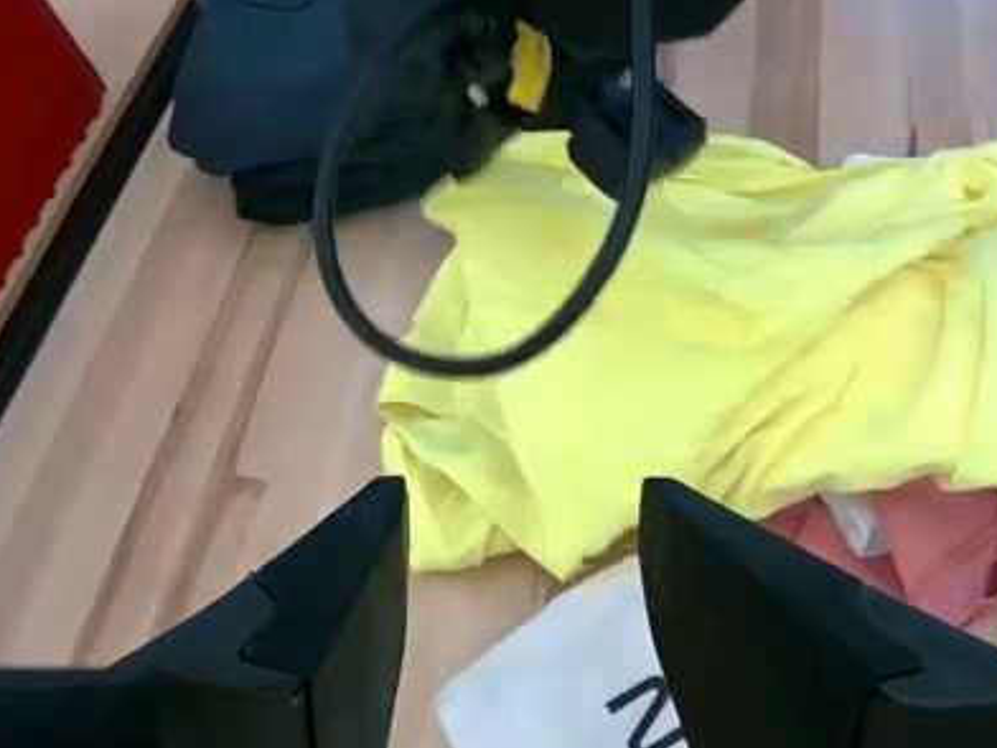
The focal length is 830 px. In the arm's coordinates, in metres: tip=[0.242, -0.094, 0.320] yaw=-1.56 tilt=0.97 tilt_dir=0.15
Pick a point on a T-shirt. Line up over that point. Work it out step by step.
T-shirt: pixel (827, 349)
Where the gripper would land: below the picture
Gap right in the picture ≈ 0.131 m
Gap up in the picture ≈ 0.185 m
Picture right, in the arm's axes = (cos(yaw), sin(yaw)) = (cos(-1.56), sin(-1.56)) = (0.011, -1.000)
Picture up, in the arm's axes = (-sin(yaw), cos(yaw)) = (1.000, 0.011)
Move = gap right · picture right + gap up · picture up = 0.131 · (0.011, -1.000) + 0.185 · (1.000, 0.011) = (0.186, -0.129) m
New position = tip + move = (0.242, -0.094) + (0.186, -0.129) = (0.428, -0.223) m
Distance to move = √(0.186² + (-0.129)²) = 0.226 m
Lined up before the move (within 0.02 m)? 0.226 ≥ 0.02, so no
